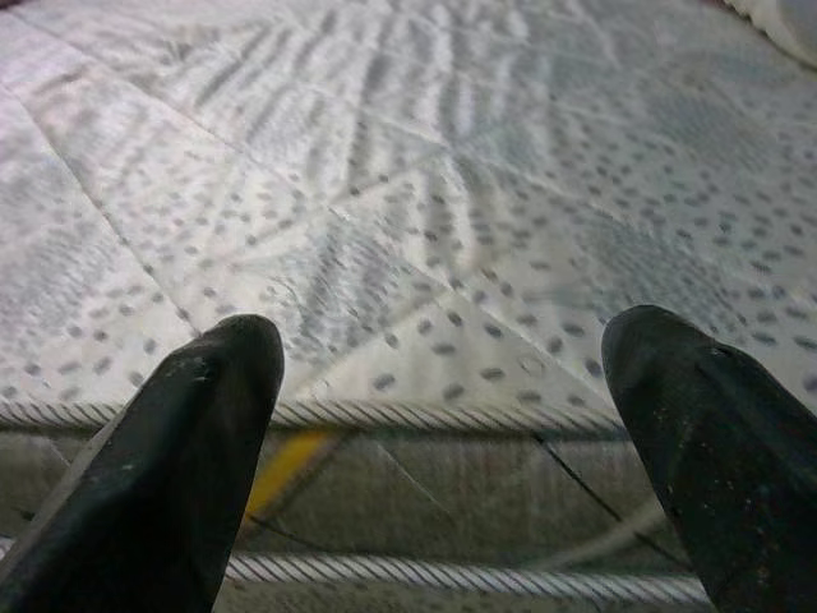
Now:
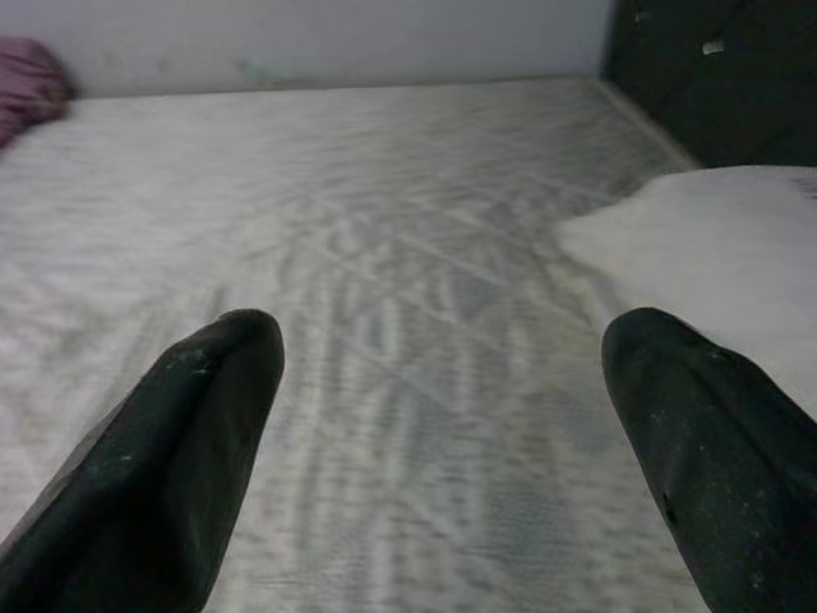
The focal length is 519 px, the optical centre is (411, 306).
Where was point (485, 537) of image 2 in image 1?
[652, 123]
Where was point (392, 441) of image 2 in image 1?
[533, 77]
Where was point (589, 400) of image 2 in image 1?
[754, 53]
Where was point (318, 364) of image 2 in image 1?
[442, 43]
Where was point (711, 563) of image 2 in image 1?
on the gripper
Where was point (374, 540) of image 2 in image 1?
[527, 125]
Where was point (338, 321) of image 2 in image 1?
[458, 22]
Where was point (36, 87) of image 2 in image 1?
out of view
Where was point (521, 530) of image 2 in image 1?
[693, 119]
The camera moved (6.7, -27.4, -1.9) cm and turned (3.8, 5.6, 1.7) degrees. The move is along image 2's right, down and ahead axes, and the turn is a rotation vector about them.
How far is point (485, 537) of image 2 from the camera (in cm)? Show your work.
Same point in image 1: (652, 123)
Lens distortion: small
Without the rotation = (652, 123) rotated by (-3.8, -5.6, -1.7) degrees = (584, 161)
Disparity in y = 161 - 537 = -376 px
Pixels from centre = 161 - 306 = -145 px
Depth = (focal length * move down - pixels from centre * move ahead) / disparity = (519 * (-27.4) - (-145) * (-1.9)) / (-376) = (-14220.6 - 275.5) / (-376) = -14496.1 / (-376) = 38.6 cm
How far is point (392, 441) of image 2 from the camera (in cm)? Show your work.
Same point in image 1: (533, 77)
Lens distortion: small
Without the rotation = (533, 77) rotated by (-3.8, -5.6, -1.7) degrees = (472, 118)
Disparity in y = 118 - 441 = -323 px
Pixels from centre = 118 - 306 = -188 px
Depth = (focal length * move down - pixels from centre * move ahead) / disparity = (519 * (-27.4) - (-188) * (-1.9)) / (-323) = (-14220.6 - 357.2) / (-323) = -14577.8 / (-323) = 45.1 cm
